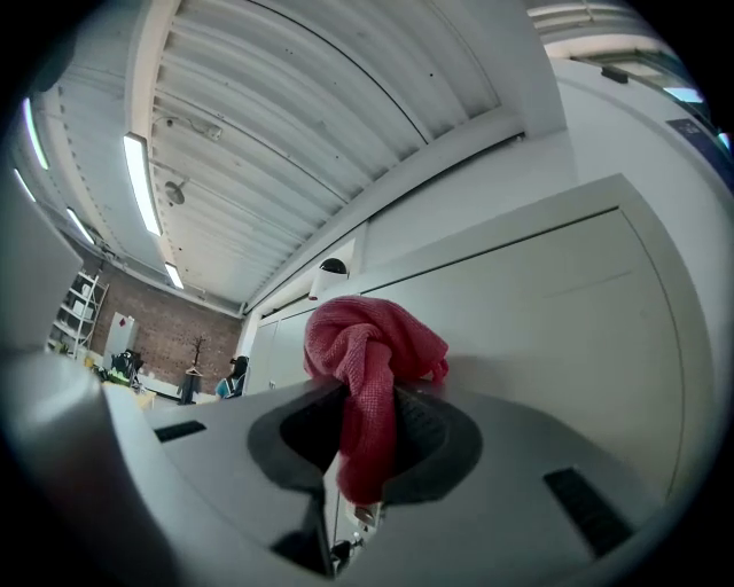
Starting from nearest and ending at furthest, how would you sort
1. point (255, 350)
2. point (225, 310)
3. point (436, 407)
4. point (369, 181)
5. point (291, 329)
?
point (436, 407) → point (291, 329) → point (255, 350) → point (369, 181) → point (225, 310)

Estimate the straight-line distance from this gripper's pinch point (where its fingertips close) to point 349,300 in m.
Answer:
0.05

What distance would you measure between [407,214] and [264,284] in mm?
2760

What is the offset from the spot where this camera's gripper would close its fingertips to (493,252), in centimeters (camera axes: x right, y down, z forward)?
(10.7, -8.2, 1.1)

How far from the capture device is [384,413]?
0.08 meters

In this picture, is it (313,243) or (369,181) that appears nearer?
(369,181)

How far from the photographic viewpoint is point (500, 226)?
0.12 m

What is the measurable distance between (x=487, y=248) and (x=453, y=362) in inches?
3.70

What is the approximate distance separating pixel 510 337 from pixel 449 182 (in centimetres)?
99.7

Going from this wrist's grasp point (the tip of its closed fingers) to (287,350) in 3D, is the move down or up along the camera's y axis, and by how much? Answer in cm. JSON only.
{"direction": "down", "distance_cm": 6.9}

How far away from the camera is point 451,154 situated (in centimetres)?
73.1

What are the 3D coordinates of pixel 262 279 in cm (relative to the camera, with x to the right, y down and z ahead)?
(-178.4, -18.8, 269.1)

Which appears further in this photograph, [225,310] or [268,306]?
[225,310]

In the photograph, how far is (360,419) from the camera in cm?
8.0

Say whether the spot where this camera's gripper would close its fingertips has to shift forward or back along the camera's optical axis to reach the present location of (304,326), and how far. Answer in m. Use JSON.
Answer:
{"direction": "forward", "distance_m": 0.194}

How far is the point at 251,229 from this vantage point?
1.64m

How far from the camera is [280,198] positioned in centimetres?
129.1

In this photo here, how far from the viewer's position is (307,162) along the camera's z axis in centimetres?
100.5

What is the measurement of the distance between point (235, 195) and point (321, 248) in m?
0.94

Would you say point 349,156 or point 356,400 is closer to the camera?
point 356,400

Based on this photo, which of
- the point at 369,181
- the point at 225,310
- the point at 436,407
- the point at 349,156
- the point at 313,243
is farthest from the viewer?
the point at 225,310

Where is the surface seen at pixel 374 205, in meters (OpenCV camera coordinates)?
(0.051, -0.565, 1.092)

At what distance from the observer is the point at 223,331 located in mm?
3869

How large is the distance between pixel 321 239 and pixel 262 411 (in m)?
1.50

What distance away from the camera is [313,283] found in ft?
1.19

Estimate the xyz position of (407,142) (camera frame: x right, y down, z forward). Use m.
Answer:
(0.248, -0.896, 0.851)

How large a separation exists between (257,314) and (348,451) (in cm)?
447.9
